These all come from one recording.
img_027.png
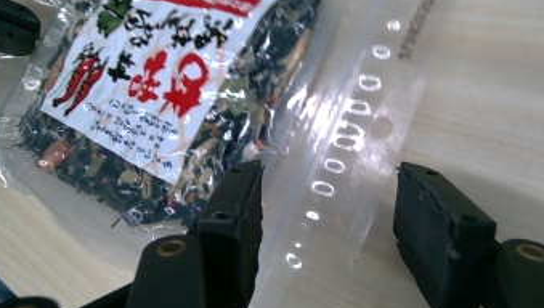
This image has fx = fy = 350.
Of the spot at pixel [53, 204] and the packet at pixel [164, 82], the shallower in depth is the packet at pixel [164, 82].
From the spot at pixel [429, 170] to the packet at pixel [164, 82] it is 0.124 m.
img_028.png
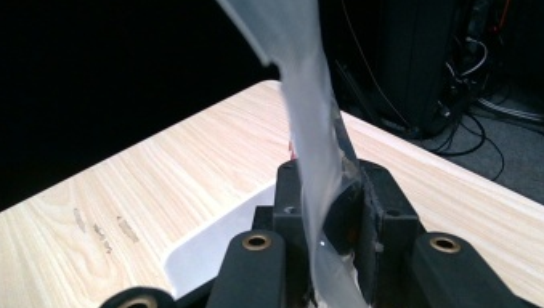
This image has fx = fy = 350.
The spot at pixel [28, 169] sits 0.580 m from the camera.
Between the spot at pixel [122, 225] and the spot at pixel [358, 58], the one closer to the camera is the spot at pixel [122, 225].
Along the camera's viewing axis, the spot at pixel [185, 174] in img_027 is 0.146 m out.
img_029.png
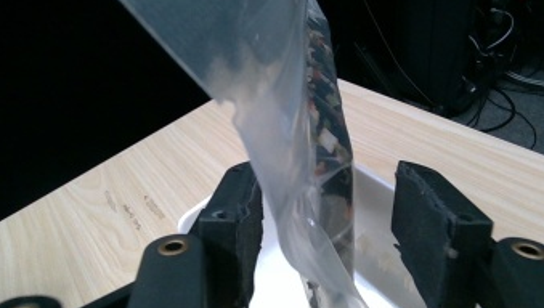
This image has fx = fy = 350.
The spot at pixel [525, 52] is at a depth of 1.446 m.
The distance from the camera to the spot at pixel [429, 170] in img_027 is 0.088 m.
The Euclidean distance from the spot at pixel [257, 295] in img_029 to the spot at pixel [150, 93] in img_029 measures 0.486 m.
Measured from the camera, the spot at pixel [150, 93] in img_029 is 0.660 m away.
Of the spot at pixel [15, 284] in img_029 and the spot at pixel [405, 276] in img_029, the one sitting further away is the spot at pixel [15, 284] in img_029.
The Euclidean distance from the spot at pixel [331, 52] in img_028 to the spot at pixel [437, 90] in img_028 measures 0.437 m.
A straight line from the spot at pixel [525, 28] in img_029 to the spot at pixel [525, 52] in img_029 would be 0.125 m long.
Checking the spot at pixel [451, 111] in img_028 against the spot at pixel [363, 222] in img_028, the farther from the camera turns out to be the spot at pixel [451, 111] in img_028.
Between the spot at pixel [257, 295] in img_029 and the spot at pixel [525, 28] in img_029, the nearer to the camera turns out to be the spot at pixel [257, 295] in img_029.
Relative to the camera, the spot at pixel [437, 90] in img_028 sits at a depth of 1.258 m.
